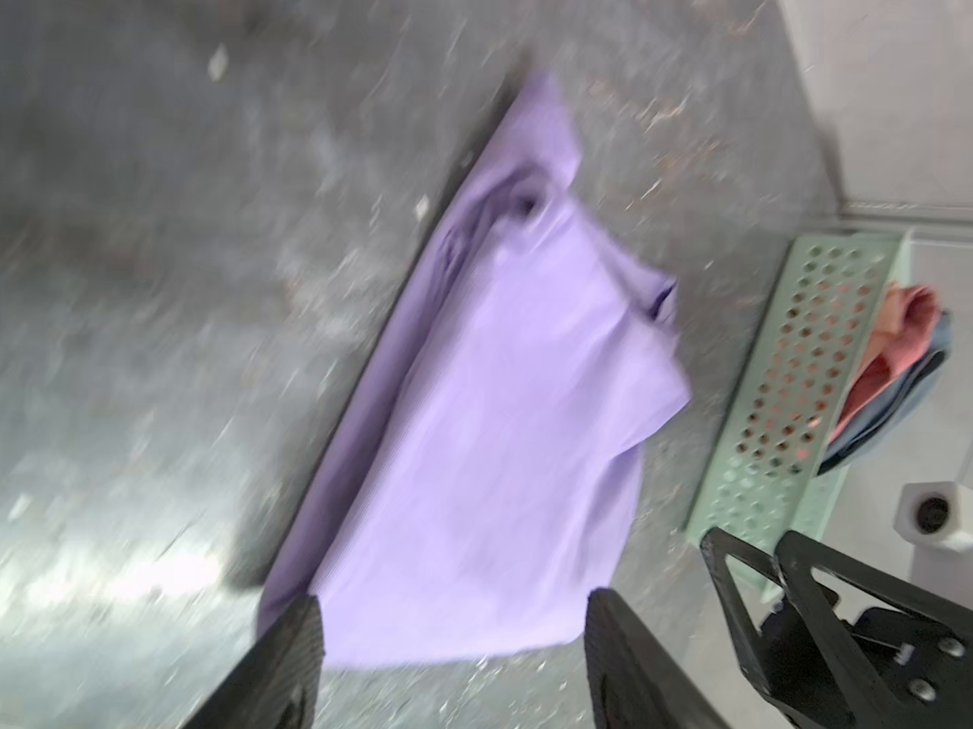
Measured sideways from the fingers, the position of the purple shirt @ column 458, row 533 is 0.2 centimeters to the right.
The approach-axis offset between the TCP and the purple shirt is 7.1 centimeters.
